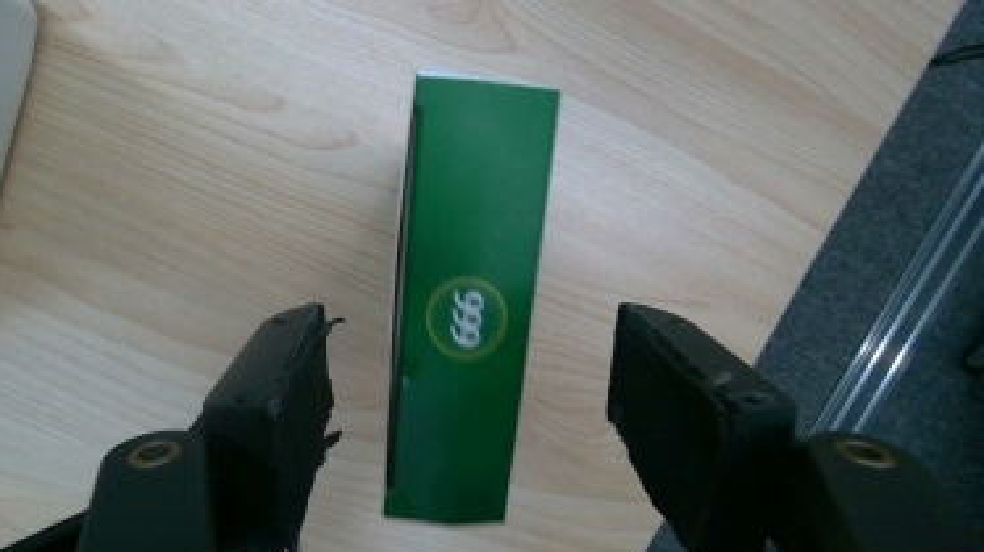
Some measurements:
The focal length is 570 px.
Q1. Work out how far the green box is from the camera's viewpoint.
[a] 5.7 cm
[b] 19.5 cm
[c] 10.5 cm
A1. c

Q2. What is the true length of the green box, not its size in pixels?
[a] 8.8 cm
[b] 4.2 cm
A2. a

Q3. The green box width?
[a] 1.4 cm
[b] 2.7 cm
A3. b

